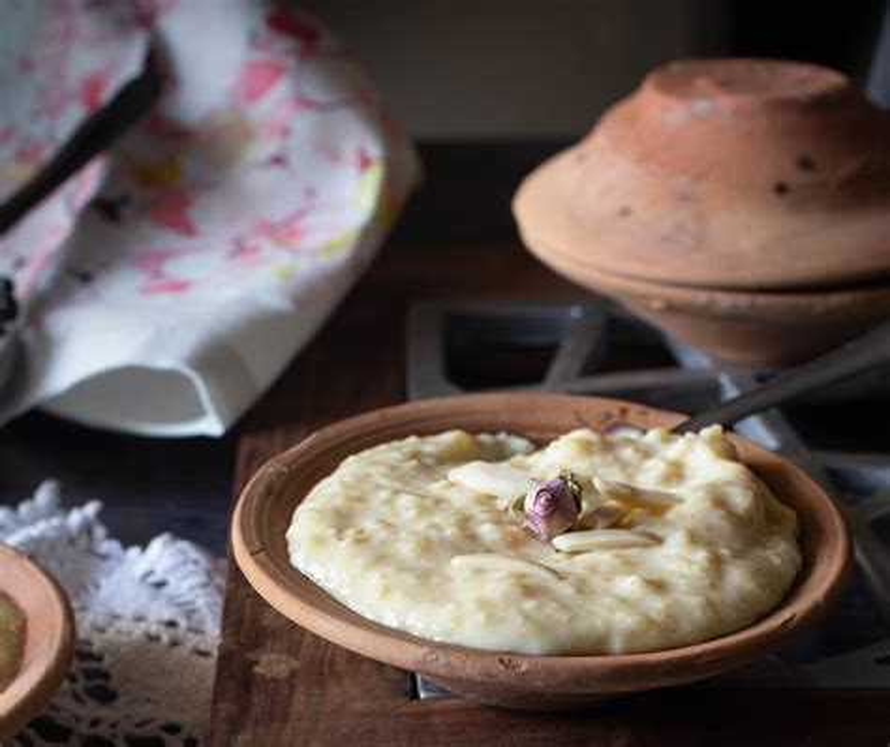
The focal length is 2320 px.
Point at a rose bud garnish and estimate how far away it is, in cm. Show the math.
Location: (552, 507)
Opposite edges: (534, 533), (571, 477)
Apparent span = sqrt((571 - 534)^2 + (533 - 477)^2) = 67 px
Actual span ≈ 1.4 cm
Distance = focal length * actual span / apparent span = 2320 * 1.4 / 67 = 48.5 cm
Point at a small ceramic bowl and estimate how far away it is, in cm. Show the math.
Location: (496, 665)
Opposite edges: (231, 530), (840, 592)
Apparent span = sqrt((840 - 231)^2 + (592 - 530)^2) = 612 px
Actual span ≈ 12.6 cm
Distance = focal length * actual span / apparent span = 2320 * 12.6 / 612 = 47.8 cm
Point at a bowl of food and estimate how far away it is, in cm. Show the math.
Location: (541, 547)
Opposite edges: (231, 530), (845, 564)
Apparent span = sqrt((845 - 231)^2 + (564 - 530)^2) = 615 px
Actual span ≈ 12.9 cm
Distance = focal length * actual span / apparent span = 2320 * 12.9 / 615 = 48.7 cm
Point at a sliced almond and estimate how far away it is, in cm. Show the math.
Location: (504, 564)
Opposite edges: (453, 558), (560, 575)
Apparent span = sqrt((560 - 453)^2 + (575 - 558)^2) = 108 px
Actual span ≈ 2.2 cm
Distance = focal length * actual span / apparent span = 2320 * 2.2 / 108 = 47.3 cm
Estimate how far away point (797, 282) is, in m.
0.606
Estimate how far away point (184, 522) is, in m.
0.629
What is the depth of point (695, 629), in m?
0.459
